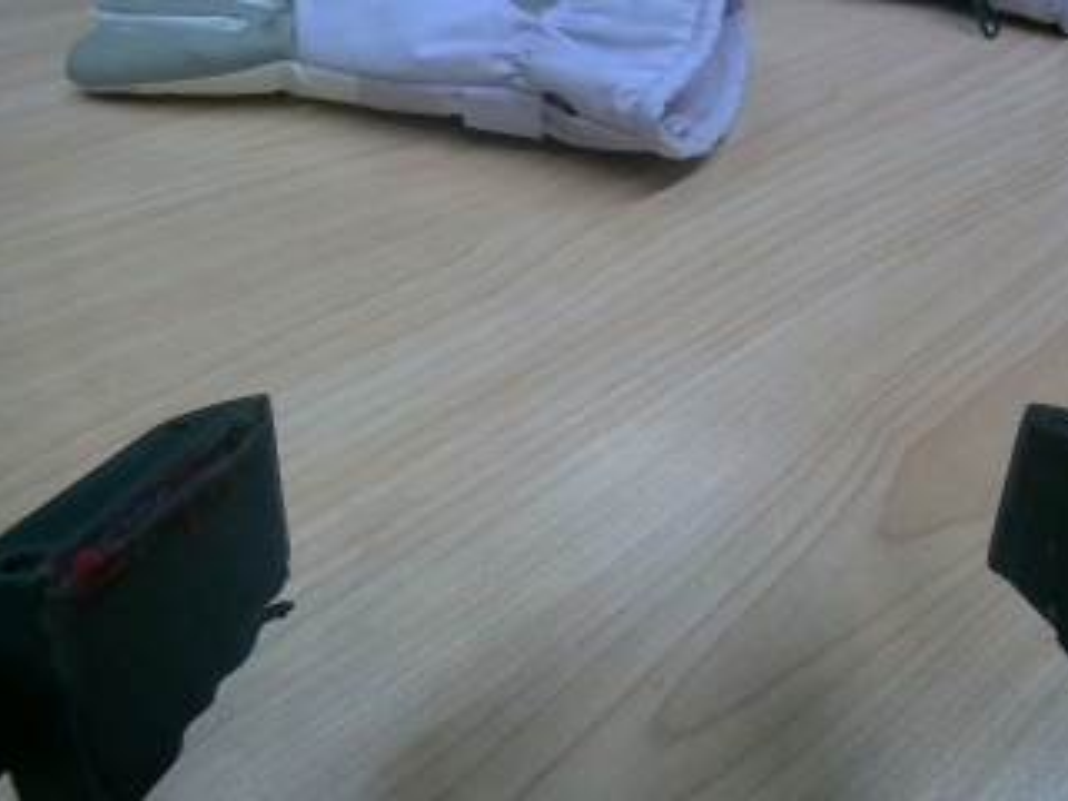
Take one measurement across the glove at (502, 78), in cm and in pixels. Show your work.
Physical span ≈ 24.4 cm
Endpoints: (71, 78), (742, 78)
Span in pixels = 742 - 71 = 671 px
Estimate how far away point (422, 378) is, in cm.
17.0
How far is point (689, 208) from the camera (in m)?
0.219
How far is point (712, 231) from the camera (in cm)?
21.1
